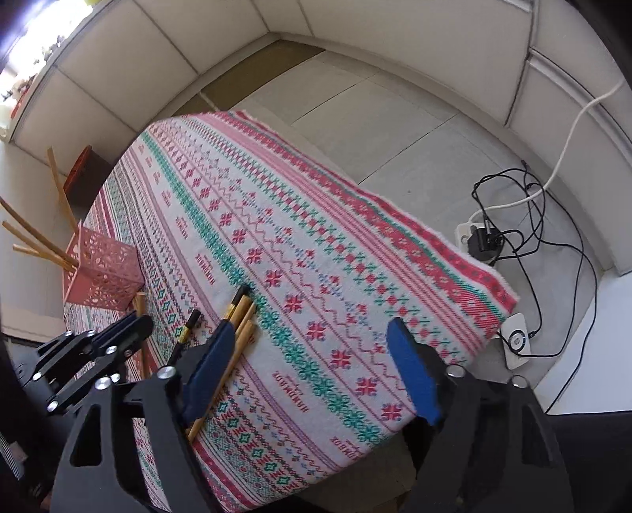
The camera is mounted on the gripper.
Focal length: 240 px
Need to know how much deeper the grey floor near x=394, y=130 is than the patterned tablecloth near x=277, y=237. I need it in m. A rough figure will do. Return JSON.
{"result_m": 0.30}
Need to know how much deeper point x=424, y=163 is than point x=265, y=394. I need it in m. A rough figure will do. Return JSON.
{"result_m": 0.28}
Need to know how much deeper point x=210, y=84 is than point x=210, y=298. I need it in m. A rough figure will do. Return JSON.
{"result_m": 0.65}
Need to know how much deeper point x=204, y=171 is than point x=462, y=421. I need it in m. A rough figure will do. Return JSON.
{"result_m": 0.22}
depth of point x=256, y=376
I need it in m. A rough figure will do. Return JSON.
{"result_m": 0.18}
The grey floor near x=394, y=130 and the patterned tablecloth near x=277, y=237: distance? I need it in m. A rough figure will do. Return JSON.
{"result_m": 0.48}
